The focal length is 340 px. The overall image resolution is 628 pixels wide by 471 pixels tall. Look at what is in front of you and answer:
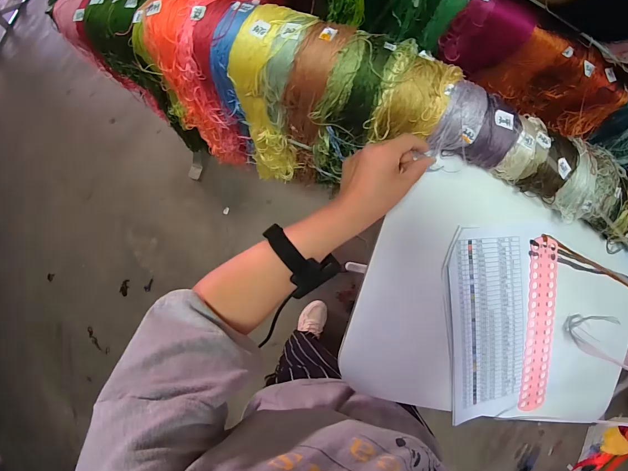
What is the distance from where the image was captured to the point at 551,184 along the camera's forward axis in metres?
0.40

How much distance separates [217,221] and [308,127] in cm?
86.2

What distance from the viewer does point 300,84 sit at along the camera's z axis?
392mm

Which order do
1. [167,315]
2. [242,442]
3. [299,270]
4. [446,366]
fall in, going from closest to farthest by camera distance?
[242,442] < [167,315] < [299,270] < [446,366]

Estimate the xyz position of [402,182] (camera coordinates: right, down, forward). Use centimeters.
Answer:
(9.9, -6.1, 37.8)

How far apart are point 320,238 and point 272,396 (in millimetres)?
266

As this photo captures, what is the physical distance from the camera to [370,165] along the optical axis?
14.59 inches

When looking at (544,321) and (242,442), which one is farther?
(544,321)

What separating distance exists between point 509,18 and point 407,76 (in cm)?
19.7

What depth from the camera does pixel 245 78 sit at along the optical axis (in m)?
0.41

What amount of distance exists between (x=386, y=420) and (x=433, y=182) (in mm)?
336

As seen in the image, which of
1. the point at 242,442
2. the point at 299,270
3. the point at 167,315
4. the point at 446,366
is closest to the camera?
the point at 242,442

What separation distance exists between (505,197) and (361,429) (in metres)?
0.39

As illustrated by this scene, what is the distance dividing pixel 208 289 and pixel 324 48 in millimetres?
297

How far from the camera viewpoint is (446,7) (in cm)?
38.1

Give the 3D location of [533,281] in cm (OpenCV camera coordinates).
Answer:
(33.9, 7.2, 45.5)

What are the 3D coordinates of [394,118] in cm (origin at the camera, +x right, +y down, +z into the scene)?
(9.4, -14.6, 39.7)

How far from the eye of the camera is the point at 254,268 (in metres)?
0.35

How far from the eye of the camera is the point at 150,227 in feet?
4.21

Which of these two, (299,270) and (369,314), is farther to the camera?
(369,314)

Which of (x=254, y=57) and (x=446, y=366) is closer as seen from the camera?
(x=254, y=57)

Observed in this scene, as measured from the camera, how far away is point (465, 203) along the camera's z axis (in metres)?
0.45

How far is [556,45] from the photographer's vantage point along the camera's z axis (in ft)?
1.15
